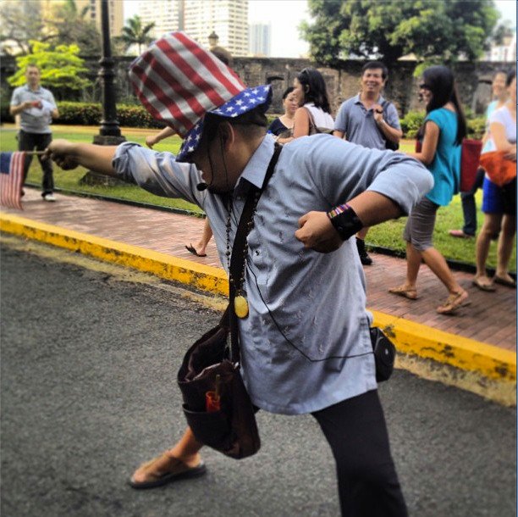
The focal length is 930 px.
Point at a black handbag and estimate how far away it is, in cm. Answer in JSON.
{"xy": [223, 366], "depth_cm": 244.1}
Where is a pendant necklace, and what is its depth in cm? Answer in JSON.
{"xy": [241, 279], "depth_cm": 233.5}
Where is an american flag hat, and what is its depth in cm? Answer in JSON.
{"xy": [190, 86], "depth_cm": 214.6}
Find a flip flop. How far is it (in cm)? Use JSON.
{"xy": [168, 475], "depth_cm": 286.7}
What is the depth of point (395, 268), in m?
3.871
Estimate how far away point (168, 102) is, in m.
2.184
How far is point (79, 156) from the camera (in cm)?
246.1
